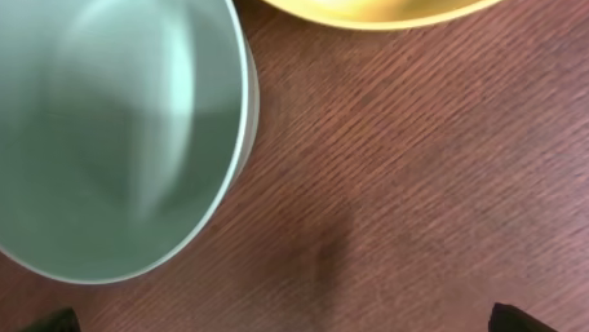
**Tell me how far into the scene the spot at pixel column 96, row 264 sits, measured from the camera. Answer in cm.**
13.7 centimeters.

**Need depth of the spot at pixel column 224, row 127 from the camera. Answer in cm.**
16.6 centimeters.

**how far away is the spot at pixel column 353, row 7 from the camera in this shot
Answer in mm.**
150 millimeters.

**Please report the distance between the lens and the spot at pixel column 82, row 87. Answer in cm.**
17.4 centimeters.

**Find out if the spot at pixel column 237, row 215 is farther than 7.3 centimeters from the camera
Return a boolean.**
True

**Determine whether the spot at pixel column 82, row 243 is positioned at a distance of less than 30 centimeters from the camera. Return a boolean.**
True

